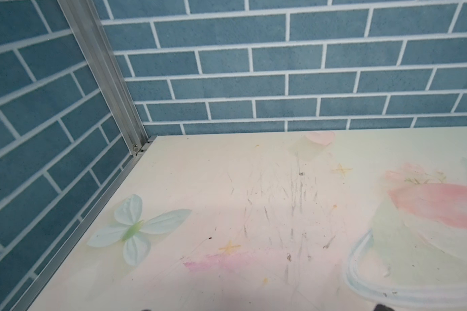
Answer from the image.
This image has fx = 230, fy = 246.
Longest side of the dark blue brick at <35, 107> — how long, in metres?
0.102 metres.

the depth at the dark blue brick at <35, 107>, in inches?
11.1 inches.

